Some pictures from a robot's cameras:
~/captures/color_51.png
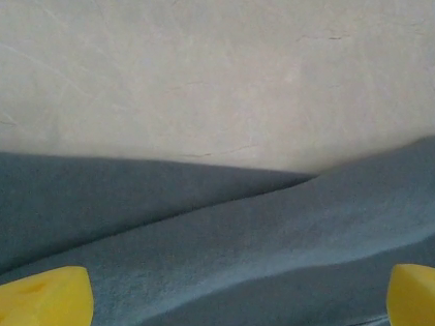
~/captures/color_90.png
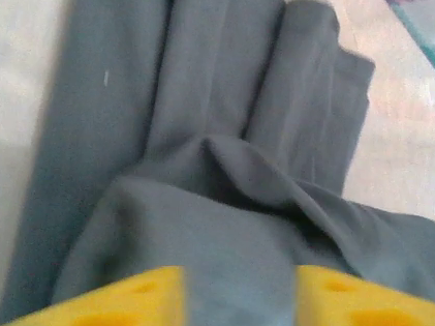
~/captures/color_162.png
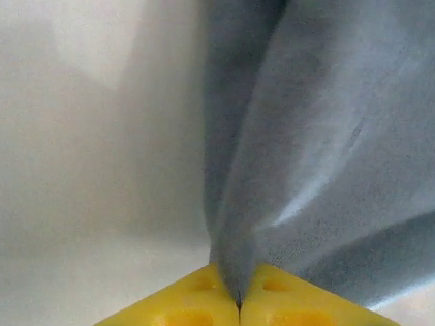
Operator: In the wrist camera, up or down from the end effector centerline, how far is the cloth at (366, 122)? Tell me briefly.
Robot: Jog 0.8 inches up.
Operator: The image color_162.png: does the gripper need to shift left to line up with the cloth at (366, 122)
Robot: No.
